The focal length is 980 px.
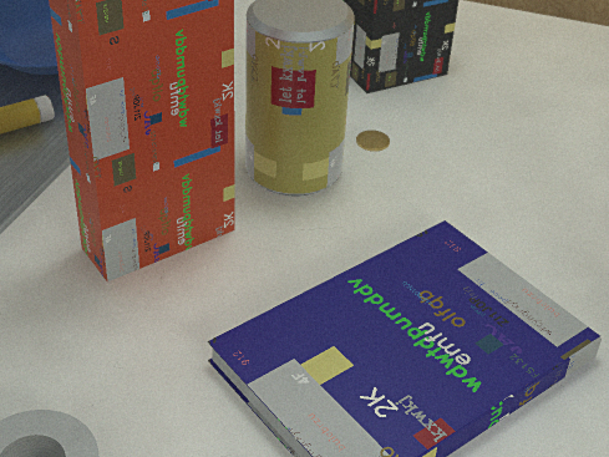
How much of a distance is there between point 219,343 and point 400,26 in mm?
310

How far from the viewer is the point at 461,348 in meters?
0.53

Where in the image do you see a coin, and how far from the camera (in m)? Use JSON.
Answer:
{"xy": [372, 141], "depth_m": 0.694}

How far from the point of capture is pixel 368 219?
631 millimetres

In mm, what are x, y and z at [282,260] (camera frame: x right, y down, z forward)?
(-14, 20, 597)

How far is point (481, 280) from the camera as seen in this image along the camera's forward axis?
56.8 centimetres

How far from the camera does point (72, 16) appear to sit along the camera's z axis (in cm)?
46.7

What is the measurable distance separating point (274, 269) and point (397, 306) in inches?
3.30

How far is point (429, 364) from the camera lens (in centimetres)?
51.7

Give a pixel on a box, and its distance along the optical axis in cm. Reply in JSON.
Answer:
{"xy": [397, 5], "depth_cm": 70.6}

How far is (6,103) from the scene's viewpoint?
2.313ft

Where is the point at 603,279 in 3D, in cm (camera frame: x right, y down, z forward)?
(18.0, 3.0, 59.7)

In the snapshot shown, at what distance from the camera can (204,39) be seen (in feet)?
1.69

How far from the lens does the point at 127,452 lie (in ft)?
1.59
